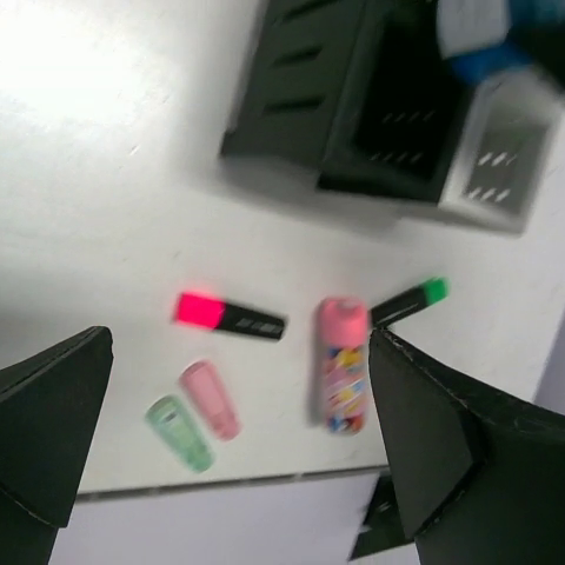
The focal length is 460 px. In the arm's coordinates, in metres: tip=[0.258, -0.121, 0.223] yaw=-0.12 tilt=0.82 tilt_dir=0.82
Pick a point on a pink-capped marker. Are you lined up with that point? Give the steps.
Pink-capped marker: at (201, 383)
Where the gripper would land if lowered straight down: (86, 246)
Error right in the picture ≈ 0.081 m
Error up in the picture ≈ -0.122 m
Picture right, in the arm's axes = (cos(yaw), sin(yaw)) = (cos(-0.12), sin(-0.12)) = (0.993, -0.120)
Picture up, in the arm's axes = (-sin(yaw), cos(yaw)) = (0.120, 0.993)
Move = error right × picture right + error up × picture up = 0.081 × (0.993, -0.120) + (-0.122) × (0.120, 0.993) = (0.066, -0.131) m
New position = tip + move = (0.258, -0.121) + (0.066, -0.131) = (0.324, -0.252) m
Length of the move = √(0.066² + (-0.131)²) = 0.147 m
Lined up (within 0.02 m)? 0.147 ≥ 0.02, so no
